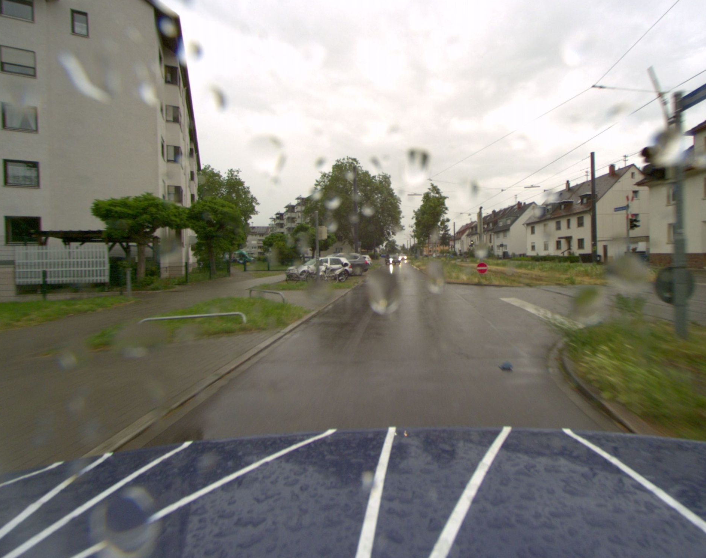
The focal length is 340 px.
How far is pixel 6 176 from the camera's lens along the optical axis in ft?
60.4

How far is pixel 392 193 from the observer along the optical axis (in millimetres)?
65014

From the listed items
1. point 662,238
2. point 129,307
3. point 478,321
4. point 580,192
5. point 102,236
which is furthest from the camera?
point 580,192

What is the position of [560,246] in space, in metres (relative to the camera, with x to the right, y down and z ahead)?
(30.47, -4.68, 46.07)

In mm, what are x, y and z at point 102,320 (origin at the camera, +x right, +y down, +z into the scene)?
(-6435, 1029, 9887)

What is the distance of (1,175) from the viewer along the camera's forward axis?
59.9 ft

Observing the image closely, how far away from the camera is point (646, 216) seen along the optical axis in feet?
117

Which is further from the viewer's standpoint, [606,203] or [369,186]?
[369,186]

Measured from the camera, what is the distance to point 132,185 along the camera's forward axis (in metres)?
20.3

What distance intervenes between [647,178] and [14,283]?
2143 cm

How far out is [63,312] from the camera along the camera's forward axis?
10.3 m

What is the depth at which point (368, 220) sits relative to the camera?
6724 cm

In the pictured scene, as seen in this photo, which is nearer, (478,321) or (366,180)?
(478,321)

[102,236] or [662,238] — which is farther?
[662,238]

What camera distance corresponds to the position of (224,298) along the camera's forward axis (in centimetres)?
1352

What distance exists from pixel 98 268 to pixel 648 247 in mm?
38748

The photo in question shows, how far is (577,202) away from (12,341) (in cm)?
5172

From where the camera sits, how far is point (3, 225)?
1848 cm

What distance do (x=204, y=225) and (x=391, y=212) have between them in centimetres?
4446

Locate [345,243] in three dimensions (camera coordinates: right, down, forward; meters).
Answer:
(-1.01, -7.57, 70.79)

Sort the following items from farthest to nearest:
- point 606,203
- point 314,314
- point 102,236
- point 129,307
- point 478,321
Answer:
point 606,203
point 102,236
point 129,307
point 314,314
point 478,321

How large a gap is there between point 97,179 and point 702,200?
120ft

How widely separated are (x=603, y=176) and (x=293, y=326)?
50.2m
